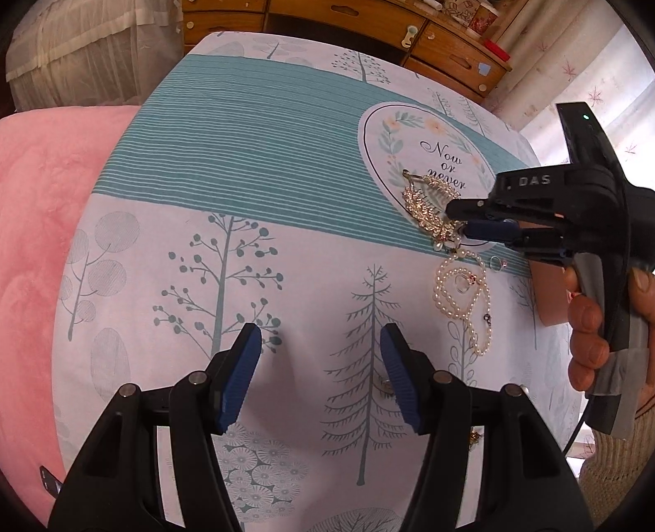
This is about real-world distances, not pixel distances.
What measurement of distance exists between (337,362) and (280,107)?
0.230m

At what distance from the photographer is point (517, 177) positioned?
4.50 inches

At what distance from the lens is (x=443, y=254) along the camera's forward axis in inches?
8.12

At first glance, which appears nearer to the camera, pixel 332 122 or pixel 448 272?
pixel 448 272

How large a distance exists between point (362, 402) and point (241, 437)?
0.269ft

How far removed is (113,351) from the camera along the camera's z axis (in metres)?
0.117

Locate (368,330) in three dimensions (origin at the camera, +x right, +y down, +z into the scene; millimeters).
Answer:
(28, 44, 169)

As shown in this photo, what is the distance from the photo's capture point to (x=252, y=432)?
128 millimetres

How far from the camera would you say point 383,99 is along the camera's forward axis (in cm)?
26.2

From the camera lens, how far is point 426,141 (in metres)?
0.253

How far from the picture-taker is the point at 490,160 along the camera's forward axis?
11.38 inches

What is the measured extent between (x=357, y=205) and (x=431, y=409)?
6.33 inches

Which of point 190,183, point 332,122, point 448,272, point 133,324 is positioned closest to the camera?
point 133,324

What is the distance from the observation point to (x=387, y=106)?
25.8 cm

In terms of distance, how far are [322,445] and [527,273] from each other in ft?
0.935

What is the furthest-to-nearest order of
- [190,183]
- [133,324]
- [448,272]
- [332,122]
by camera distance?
[332,122] > [448,272] > [190,183] > [133,324]

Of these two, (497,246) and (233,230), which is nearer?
(233,230)

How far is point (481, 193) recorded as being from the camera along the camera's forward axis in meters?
0.253

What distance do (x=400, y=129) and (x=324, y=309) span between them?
216 mm

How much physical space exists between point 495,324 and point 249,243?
8.95 inches

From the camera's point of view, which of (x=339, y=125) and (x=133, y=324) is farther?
(x=339, y=125)

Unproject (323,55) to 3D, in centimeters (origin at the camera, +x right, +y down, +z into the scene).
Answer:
(-0.3, -29.6, 27.0)

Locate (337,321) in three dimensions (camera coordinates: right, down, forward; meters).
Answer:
(0.006, 0.037, 0.165)
